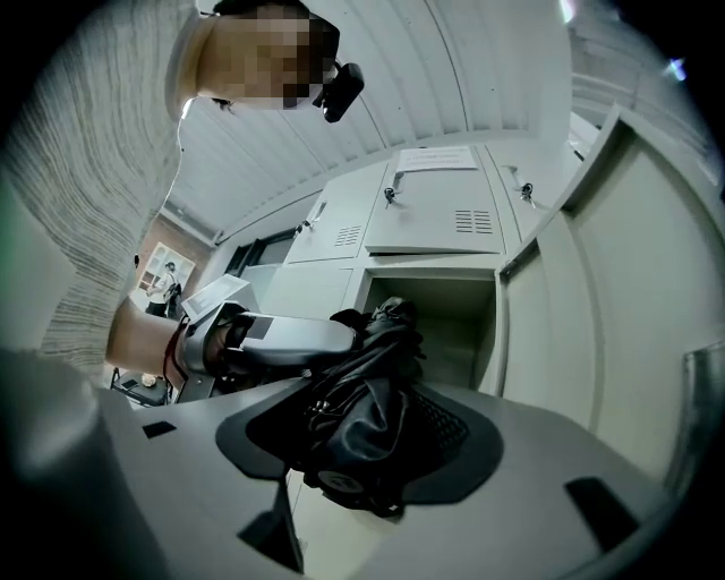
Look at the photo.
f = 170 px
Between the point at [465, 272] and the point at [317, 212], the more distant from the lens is the point at [317, 212].
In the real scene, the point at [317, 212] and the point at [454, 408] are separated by 27.5 inches, point to point.
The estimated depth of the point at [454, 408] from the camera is 2.5 inches.
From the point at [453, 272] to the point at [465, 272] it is 0.8 inches.
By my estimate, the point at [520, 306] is 6.9 inches from the camera.
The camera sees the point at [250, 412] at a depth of 2.2 inches.
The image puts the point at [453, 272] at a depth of 10.6 inches.
